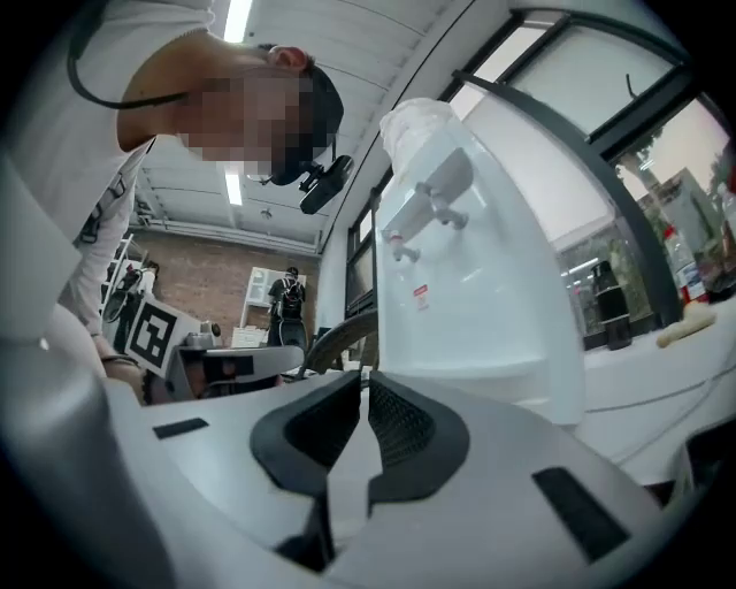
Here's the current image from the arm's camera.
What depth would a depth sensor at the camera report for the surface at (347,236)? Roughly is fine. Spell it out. Three hundred five centimetres.
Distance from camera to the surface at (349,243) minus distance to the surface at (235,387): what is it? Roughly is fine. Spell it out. Two hundred eighty-three centimetres.
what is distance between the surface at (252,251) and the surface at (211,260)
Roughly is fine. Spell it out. Eighty-nine centimetres.
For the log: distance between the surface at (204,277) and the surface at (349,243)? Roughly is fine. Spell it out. Two hundred ninety-five centimetres.
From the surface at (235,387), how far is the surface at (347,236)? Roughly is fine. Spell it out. Three hundred nine centimetres.
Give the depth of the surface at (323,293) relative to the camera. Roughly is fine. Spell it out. Two hundred ninety-seven centimetres.
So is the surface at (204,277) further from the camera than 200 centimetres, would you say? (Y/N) Y.
